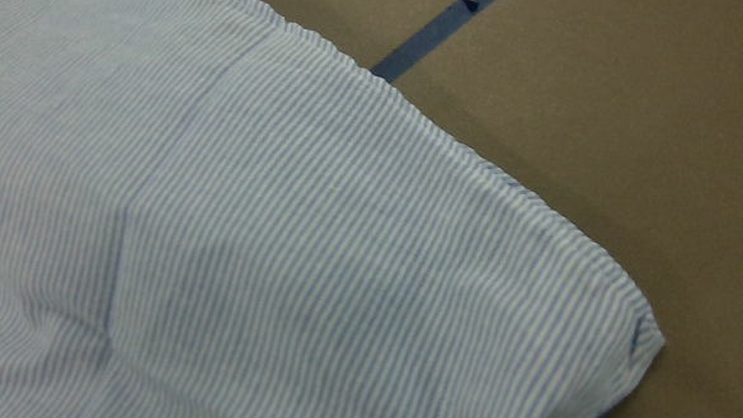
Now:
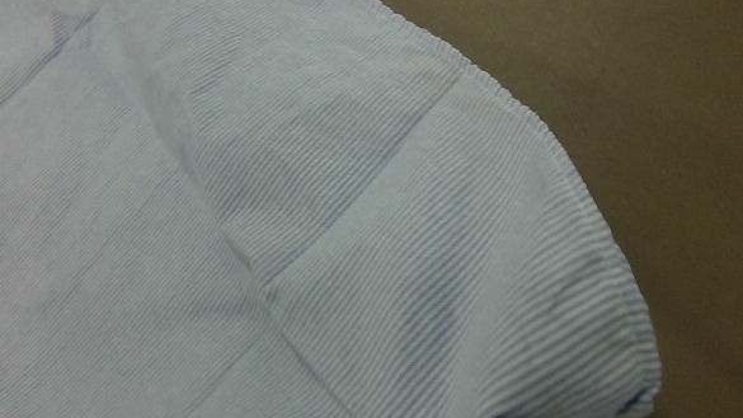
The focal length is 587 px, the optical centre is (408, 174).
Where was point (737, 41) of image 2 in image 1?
out of view
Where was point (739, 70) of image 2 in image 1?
out of view
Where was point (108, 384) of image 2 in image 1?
out of view
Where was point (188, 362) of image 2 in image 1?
out of view
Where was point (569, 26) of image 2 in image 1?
out of view
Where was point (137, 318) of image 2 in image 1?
out of view
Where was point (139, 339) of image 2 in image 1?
out of view
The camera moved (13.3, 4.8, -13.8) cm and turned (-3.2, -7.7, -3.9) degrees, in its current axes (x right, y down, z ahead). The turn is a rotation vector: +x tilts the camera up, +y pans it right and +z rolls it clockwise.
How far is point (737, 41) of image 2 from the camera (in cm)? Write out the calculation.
Same point in image 1: out of view, so can't triangulate
Depth ≈ 24.4 cm
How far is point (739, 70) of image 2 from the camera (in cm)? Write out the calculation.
Same point in image 1: out of view, so can't triangulate
Depth ≈ 24.0 cm
